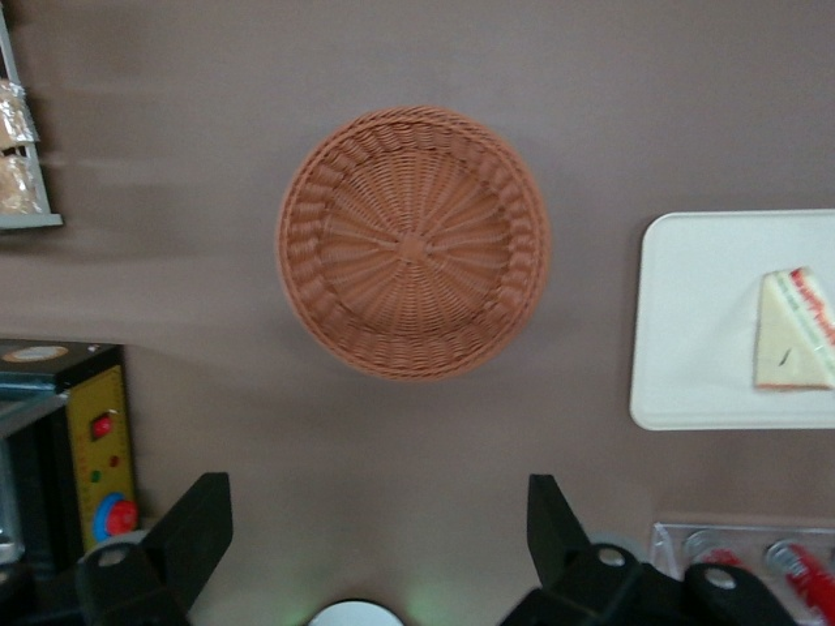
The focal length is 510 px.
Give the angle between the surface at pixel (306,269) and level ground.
56 degrees
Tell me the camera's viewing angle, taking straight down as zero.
12 degrees
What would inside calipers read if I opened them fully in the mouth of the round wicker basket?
27.3 cm
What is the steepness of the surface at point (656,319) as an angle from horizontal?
0 degrees
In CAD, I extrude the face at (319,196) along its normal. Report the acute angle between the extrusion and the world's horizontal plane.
37 degrees
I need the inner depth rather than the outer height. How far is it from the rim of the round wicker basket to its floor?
4.9 cm
